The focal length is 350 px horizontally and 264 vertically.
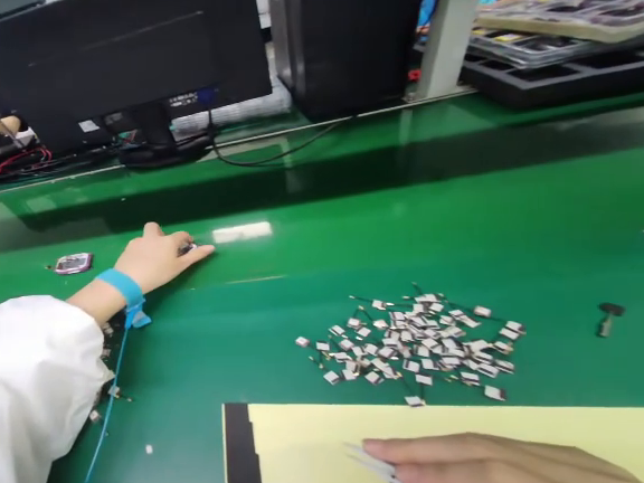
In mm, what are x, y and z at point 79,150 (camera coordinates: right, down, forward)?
(-461, -242, 570)

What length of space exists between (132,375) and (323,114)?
59.4 centimetres

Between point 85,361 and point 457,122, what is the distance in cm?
72.2

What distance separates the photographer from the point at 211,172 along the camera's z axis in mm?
721

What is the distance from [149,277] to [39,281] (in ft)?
1.840

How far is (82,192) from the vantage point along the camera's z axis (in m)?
0.665

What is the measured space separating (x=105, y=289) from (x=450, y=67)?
2.171 feet

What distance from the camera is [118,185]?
680 millimetres

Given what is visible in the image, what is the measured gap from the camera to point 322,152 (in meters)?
0.635

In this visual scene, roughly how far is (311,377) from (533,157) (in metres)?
0.727

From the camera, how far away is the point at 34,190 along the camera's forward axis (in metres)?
0.585

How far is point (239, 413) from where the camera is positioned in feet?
0.917

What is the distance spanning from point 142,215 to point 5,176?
342mm

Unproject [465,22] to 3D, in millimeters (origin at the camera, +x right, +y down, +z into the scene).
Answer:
(188, -402, 565)

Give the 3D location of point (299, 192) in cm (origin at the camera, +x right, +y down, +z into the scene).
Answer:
(-4.7, -15.6, 89.5)

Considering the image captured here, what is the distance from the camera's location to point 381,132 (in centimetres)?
69.5

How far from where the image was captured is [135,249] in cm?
33.1

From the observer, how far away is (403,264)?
39.7 centimetres
